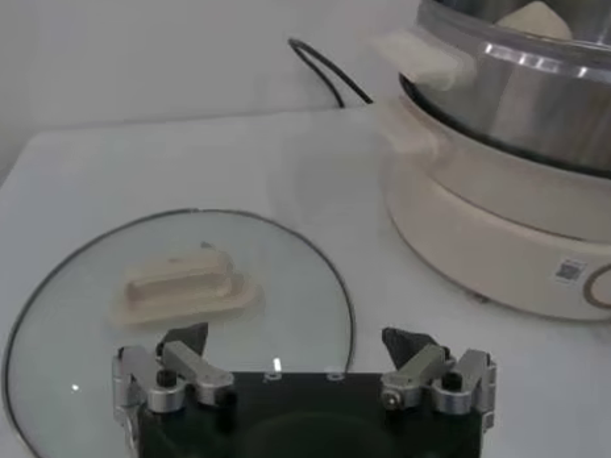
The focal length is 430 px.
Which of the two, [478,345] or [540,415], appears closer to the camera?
[540,415]

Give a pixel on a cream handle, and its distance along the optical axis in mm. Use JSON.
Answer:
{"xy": [179, 282], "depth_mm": 336}

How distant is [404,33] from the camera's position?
357 millimetres

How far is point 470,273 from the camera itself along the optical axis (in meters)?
0.397

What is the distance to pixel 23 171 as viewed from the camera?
0.521 metres

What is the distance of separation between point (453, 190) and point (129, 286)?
27.6cm

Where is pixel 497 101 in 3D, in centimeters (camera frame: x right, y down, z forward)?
(13.3, -8.9, 31.2)

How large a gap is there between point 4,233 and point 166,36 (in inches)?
12.45

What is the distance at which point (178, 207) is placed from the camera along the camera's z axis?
0.483m

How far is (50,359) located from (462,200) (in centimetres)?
36.1

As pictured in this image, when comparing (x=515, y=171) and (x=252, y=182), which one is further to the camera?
(x=252, y=182)

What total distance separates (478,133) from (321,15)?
35.1 centimetres

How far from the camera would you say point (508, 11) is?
1.453 feet

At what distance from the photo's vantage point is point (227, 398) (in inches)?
5.78

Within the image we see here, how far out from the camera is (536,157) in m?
0.312

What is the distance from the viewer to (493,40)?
297mm

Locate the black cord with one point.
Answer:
(331, 70)

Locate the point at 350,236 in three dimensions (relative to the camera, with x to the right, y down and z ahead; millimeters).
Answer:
(47, 8, 467)

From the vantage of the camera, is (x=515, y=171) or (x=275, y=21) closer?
(x=515, y=171)

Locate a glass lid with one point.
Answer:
(61, 328)
